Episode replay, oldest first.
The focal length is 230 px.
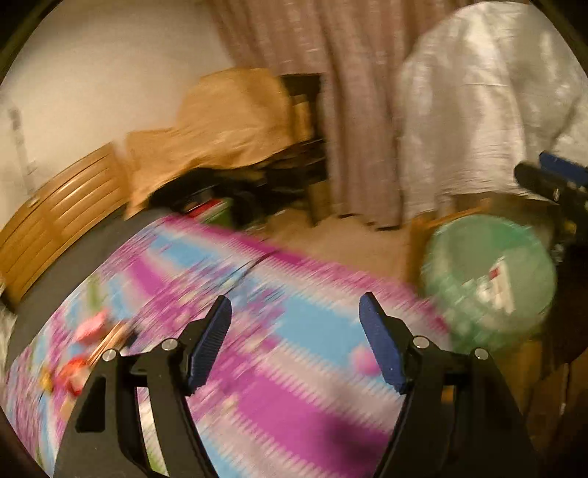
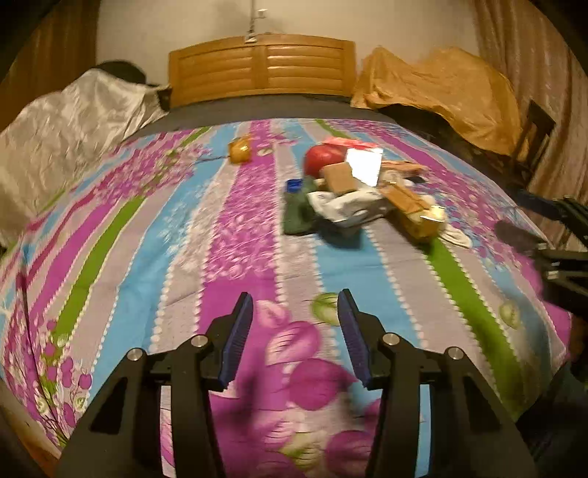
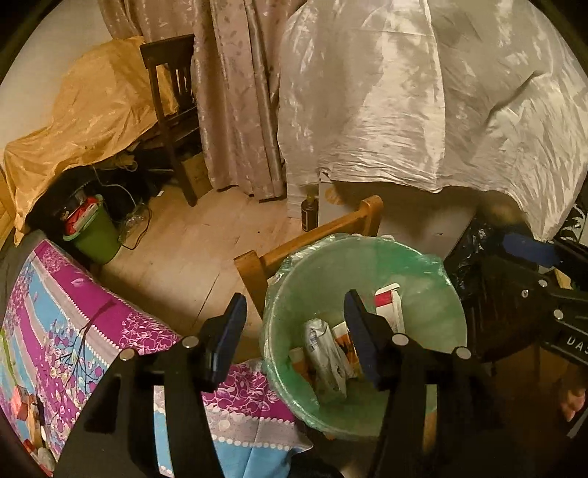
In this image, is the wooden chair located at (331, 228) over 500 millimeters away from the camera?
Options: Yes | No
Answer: No
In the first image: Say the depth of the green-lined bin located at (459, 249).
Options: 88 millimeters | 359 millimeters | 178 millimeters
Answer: 359 millimeters
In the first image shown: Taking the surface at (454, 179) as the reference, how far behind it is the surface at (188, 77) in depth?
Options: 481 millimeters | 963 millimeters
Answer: 963 millimeters
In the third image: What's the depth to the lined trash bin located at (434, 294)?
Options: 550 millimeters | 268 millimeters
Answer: 268 millimeters
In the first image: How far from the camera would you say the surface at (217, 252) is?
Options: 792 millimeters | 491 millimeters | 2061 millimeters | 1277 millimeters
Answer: 491 millimeters
